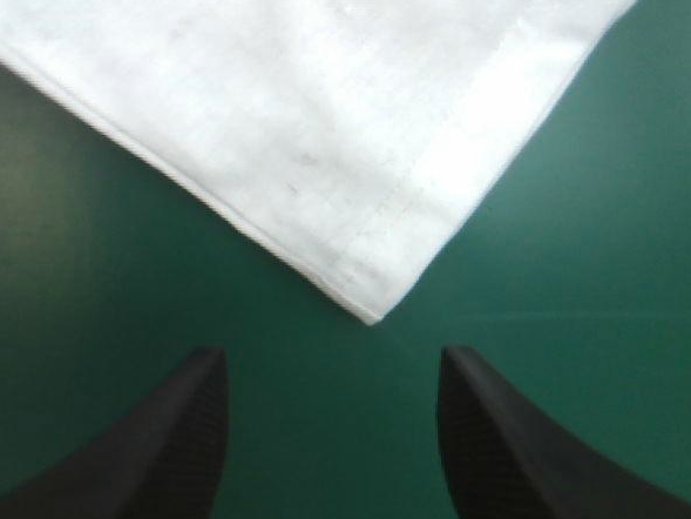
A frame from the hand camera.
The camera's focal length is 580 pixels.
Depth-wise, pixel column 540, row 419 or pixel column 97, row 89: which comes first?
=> Pixel column 540, row 419
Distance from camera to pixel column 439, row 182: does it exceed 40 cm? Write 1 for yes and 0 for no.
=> 0
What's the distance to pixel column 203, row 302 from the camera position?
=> 17.4 cm
